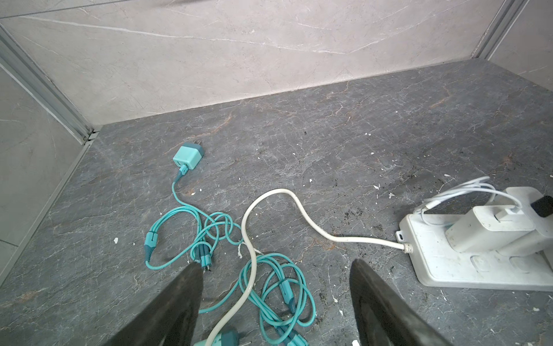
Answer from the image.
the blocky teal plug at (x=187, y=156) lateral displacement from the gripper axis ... 175 millimetres to the left
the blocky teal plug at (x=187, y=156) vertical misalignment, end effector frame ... 71 millimetres down
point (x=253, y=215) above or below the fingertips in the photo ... above
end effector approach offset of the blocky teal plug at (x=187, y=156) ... 288 millimetres
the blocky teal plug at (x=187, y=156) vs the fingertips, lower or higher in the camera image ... higher
